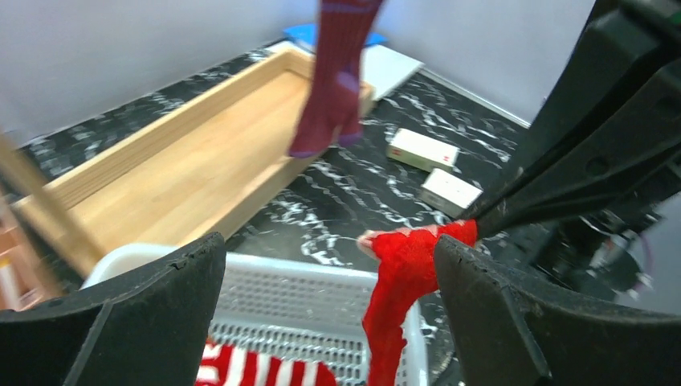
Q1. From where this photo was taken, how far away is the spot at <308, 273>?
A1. I'd estimate 38 cm.

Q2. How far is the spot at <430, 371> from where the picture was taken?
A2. Roughly 43 cm.

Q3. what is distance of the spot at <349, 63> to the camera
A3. Approximately 45 cm.

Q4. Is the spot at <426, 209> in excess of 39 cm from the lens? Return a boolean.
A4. True

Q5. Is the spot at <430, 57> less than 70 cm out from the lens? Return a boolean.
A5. False

